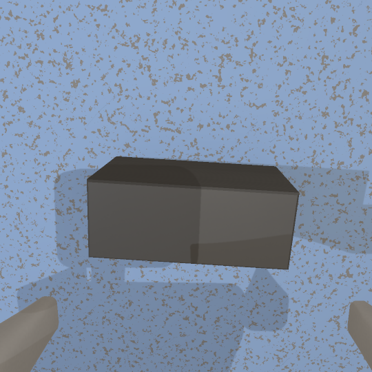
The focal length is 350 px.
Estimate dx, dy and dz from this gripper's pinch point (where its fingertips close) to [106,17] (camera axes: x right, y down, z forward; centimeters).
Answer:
(-4.6, -12.8, 7.3)

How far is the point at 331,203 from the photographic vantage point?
205 millimetres

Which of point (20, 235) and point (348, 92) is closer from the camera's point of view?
point (348, 92)

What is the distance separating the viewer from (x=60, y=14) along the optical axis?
0.19m

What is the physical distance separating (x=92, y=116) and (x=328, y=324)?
7.70 inches

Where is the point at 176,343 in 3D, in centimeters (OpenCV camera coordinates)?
(-0.6, 10.5, 23.6)

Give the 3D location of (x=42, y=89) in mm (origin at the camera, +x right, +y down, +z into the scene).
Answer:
(-78, -53, 196)

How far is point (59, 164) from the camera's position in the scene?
0.21 meters

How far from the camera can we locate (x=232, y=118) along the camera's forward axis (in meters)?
0.20

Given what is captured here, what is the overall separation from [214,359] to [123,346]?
61mm

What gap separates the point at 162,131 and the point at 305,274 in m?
0.12

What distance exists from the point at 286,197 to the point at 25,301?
183 millimetres

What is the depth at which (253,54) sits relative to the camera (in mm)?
186

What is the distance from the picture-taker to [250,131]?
0.645ft

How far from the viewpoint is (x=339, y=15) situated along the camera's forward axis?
17.9 centimetres

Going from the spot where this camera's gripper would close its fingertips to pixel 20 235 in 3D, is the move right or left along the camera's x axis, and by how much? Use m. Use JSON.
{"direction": "left", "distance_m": 0.106}

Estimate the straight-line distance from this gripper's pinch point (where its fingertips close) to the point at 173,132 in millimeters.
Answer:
113

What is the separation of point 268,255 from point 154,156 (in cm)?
8.6

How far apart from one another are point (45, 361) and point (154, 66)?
0.680 ft

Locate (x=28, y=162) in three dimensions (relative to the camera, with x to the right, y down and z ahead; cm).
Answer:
(-9.1, -1.3, 20.8)

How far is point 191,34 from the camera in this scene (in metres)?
0.18

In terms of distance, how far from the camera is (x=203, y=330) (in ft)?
0.76

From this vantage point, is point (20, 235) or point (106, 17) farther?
point (20, 235)
